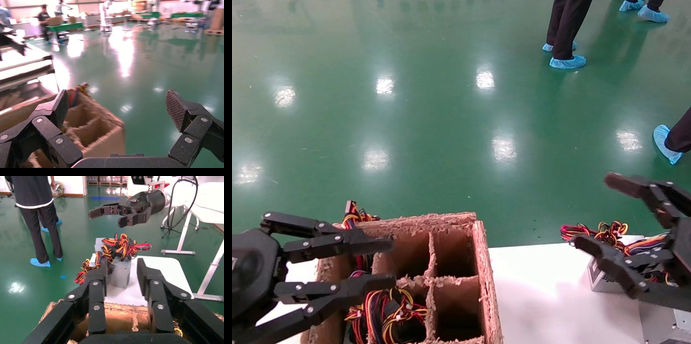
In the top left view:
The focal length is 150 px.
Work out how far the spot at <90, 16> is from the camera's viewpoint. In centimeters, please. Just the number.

711.5

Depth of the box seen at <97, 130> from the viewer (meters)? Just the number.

0.420

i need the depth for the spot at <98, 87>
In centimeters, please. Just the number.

264.7

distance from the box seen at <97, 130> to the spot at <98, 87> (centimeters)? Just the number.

223.6

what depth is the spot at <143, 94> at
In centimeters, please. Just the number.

243.1

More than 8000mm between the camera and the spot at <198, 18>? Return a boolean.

false

